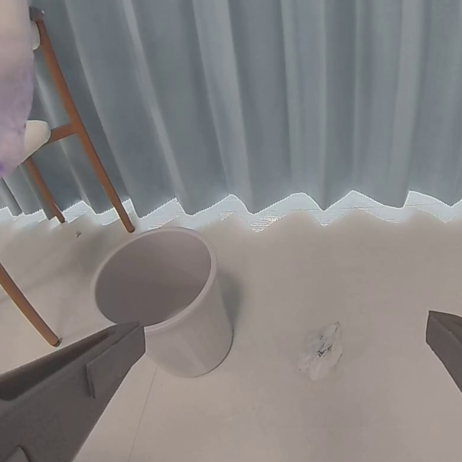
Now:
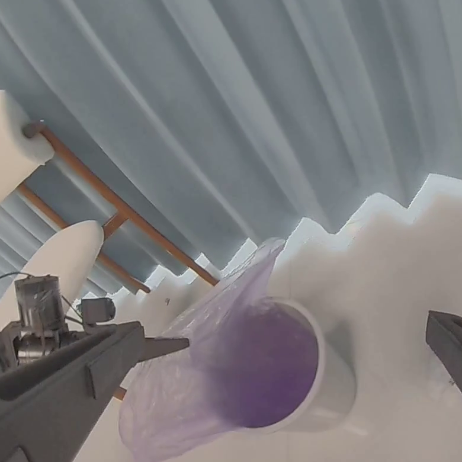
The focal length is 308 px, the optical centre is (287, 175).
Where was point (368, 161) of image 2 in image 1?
[303, 158]
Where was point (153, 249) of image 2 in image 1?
[84, 179]
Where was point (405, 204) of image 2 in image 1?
[323, 206]
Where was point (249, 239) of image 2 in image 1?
[176, 198]
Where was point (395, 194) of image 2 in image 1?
[317, 196]
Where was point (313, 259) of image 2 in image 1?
[228, 231]
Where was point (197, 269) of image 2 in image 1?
[120, 211]
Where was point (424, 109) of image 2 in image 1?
[363, 127]
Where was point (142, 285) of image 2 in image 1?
[59, 214]
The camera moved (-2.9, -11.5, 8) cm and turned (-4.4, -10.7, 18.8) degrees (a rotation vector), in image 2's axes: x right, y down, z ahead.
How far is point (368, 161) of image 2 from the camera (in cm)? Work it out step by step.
In image 1: (303, 158)
Lens distortion: small
With the camera's turn undone = (303, 158) rotated by (4.4, 10.7, -18.8) degrees = (351, 120)
Parallax in y = 120 - 161 = -41 px
Pixels from centre = 120 - 175 = -55 px
Depth = (focal length * move down - pixels from centre * move ahead) / parallax = (308 * (-11.5) - (-55) * 8) / (-41) = (-3542 - (-440)) / (-41) = -3102 / (-41) = 75.7 cm
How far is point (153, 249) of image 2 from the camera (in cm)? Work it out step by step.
In image 1: (84, 179)
Lens distortion: too large to triangulate
Depth: about 93.4 cm
